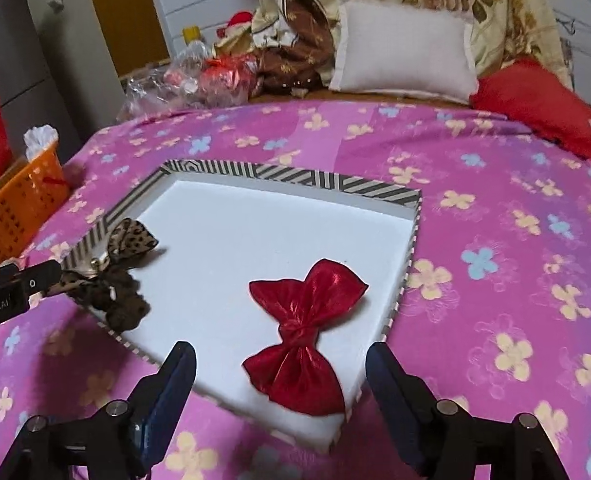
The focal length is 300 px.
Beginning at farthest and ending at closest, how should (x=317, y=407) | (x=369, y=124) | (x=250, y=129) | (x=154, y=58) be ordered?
(x=154, y=58)
(x=250, y=129)
(x=369, y=124)
(x=317, y=407)

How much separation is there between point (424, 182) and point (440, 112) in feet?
0.816

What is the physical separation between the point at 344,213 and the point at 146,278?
20.9cm

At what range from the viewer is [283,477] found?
0.137 m

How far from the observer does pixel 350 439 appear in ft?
0.495

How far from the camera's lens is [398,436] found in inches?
2.88

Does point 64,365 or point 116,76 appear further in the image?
point 116,76

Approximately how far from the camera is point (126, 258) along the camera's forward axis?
0.927 ft

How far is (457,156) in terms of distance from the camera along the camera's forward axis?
0.371 meters

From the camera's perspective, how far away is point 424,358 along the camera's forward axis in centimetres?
18.4

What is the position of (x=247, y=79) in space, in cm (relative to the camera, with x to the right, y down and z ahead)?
(-12.9, -46.6, 77.1)

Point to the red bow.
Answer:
[303, 329]

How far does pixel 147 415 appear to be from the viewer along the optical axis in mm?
65

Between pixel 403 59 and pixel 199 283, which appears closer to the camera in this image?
pixel 199 283

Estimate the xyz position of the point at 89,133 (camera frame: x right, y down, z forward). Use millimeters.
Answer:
(-1157, -648, 1351)

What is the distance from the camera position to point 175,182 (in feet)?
1.316

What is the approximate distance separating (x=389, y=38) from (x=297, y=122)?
1.565 ft

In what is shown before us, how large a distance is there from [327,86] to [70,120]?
3.837 ft
